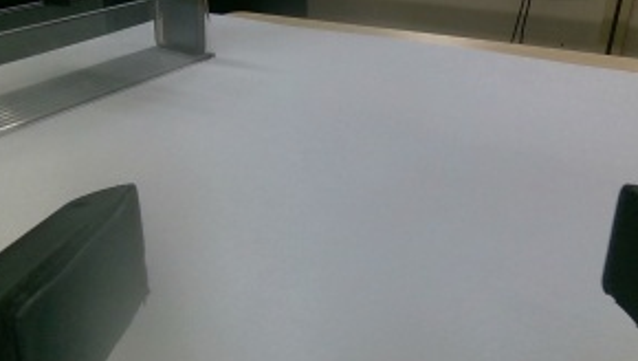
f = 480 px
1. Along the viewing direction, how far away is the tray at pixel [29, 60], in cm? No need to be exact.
Around 37cm
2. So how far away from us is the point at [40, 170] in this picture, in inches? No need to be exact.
Around 13in
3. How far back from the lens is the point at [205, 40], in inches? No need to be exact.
Around 19in
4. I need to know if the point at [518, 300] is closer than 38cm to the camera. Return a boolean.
True
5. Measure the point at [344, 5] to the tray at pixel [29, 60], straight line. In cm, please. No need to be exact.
Around 155cm
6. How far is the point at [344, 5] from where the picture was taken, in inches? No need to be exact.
Around 70in
